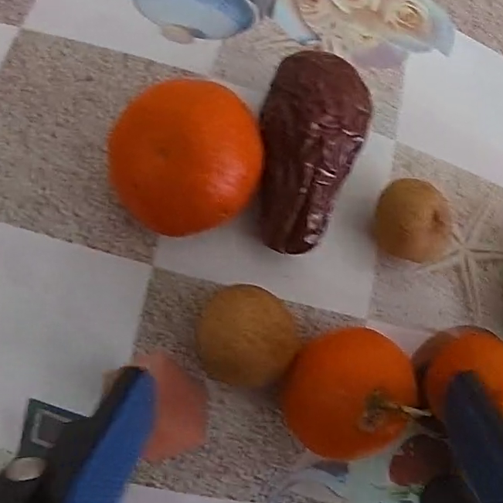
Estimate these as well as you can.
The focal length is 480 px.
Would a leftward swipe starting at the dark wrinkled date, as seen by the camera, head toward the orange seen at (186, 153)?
yes
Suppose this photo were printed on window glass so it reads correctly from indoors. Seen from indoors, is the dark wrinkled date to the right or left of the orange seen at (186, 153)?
right
